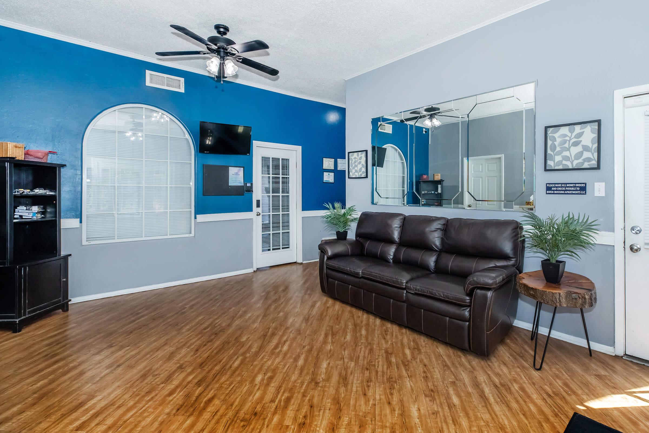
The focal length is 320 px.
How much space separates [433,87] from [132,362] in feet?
13.7

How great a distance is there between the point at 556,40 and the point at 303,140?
3997 millimetres

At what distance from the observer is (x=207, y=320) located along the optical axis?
11.0ft

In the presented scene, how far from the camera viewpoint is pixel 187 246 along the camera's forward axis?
4.73 m

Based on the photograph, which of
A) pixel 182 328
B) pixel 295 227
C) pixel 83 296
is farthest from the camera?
pixel 295 227

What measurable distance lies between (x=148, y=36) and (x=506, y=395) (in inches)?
194

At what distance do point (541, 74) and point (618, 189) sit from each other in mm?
1242

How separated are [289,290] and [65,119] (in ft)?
11.2

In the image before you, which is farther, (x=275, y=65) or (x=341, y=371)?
(x=275, y=65)

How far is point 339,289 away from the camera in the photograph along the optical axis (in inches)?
151

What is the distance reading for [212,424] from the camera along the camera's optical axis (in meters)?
1.83

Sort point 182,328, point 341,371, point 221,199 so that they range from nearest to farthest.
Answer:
point 341,371, point 182,328, point 221,199

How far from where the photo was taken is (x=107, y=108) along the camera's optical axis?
13.2 ft

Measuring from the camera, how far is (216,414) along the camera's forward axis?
1920 mm

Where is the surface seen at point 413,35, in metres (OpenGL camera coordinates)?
(1.02, 2.09, -3.69)

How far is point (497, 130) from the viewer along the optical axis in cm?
330

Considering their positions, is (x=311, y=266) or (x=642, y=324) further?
(x=311, y=266)

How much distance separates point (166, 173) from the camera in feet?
14.9

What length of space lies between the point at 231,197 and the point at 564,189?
4298mm

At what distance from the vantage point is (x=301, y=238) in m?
6.11

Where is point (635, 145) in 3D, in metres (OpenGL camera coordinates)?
(2.46, 0.56, -2.54)

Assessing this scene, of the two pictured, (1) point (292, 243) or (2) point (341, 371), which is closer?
(2) point (341, 371)

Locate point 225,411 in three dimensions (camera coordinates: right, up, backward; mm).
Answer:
(-603, -1185, -1946)
